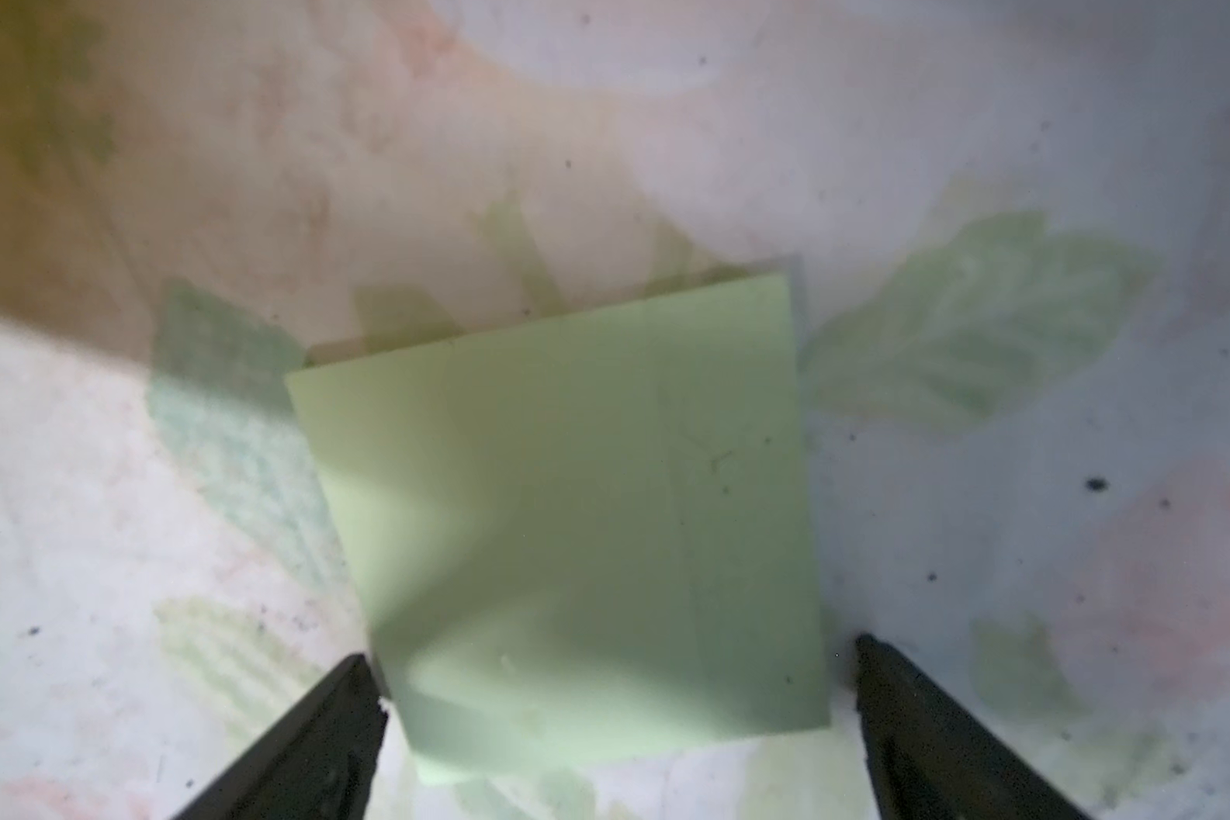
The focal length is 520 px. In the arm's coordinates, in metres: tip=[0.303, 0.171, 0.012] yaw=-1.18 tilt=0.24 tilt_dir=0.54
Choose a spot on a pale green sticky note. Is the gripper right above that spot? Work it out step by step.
Pale green sticky note: at (577, 518)
Spot straight below the gripper: (607, 667)
Gap right in the image ≈ -0.006 m
Gap up in the image ≈ 0.028 m
Image right, in the arm's axes = (cos(yaw), sin(yaw)) = (cos(-1.18), sin(-1.18)) = (0.381, -0.925)
Image up, in the arm's axes = (-sin(yaw), cos(yaw)) = (0.925, 0.381)
Move = gap right * image right + gap up * image up = -0.006 * (0.381, -0.925) + 0.028 * (0.925, 0.381) = (0.024, 0.016) m
Goal = tip + move = (0.303, 0.171) + (0.024, 0.016) = (0.327, 0.187) m
Distance to move = sqrt(0.024^2 + 0.016^2) = 0.029 m
Lined up (within 0.02 m)? 0.029 >= 0.02, so no
